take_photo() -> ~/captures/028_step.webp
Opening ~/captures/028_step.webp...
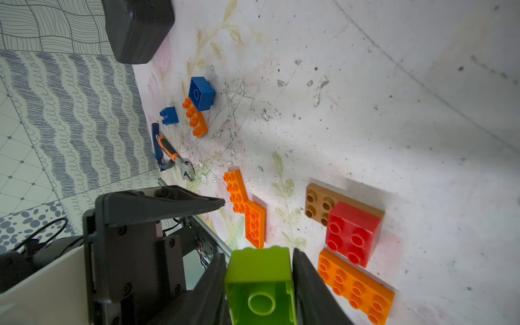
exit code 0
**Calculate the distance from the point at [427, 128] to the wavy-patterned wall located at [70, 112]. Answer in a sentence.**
Measured in 3D, the distance from the point at [427, 128] to the wavy-patterned wall located at [70, 112] is 727 mm.

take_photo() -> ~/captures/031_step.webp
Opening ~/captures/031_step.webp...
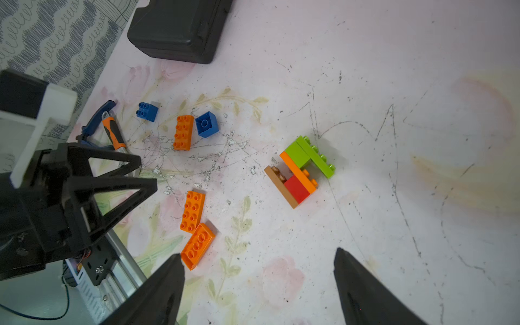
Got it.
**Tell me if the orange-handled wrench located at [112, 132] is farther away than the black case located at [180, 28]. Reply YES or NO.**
YES.

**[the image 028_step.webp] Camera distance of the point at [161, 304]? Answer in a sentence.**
Seen from the camera, the point at [161, 304] lies at a depth of 161 mm.

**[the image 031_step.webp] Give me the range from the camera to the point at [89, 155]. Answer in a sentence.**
The distance from the camera to the point at [89, 155] is 239 mm.

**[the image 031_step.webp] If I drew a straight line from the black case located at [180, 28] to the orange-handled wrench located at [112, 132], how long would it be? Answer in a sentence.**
The orange-handled wrench located at [112, 132] lies at a distance from the black case located at [180, 28] of about 272 mm.

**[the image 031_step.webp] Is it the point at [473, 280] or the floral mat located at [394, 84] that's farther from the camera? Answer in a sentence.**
Of the point at [473, 280] and the floral mat located at [394, 84], the more remote from the camera is the floral mat located at [394, 84].

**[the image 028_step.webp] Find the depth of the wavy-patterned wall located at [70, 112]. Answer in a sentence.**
The camera is separated from the wavy-patterned wall located at [70, 112] by 492 mm.

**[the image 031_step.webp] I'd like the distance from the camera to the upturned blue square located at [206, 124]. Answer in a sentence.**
The upturned blue square located at [206, 124] appears at a camera distance of 328 mm.

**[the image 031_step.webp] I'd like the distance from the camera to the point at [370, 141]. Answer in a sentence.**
From the lens, the point at [370, 141] is about 244 mm away.

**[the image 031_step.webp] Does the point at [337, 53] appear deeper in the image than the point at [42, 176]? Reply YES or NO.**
YES.

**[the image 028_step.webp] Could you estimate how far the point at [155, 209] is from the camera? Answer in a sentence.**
The point at [155, 209] is at a depth of 129 mm.

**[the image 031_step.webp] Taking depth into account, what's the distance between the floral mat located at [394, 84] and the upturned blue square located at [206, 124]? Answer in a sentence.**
The distance from the floral mat located at [394, 84] to the upturned blue square located at [206, 124] is 290 mm.

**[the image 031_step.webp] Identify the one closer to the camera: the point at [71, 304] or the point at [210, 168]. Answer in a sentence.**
Measured from the camera, the closer of the point at [71, 304] and the point at [210, 168] is the point at [210, 168].

